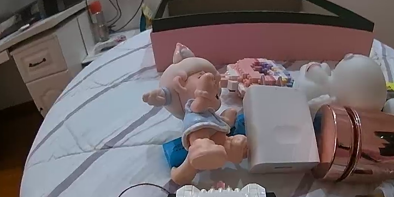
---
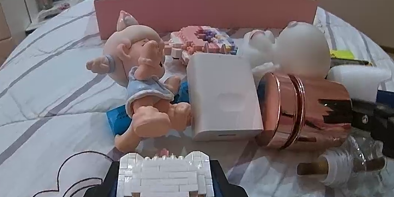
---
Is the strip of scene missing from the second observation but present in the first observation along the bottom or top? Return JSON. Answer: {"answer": "top"}
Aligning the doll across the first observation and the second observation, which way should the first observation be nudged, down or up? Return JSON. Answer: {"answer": "up"}
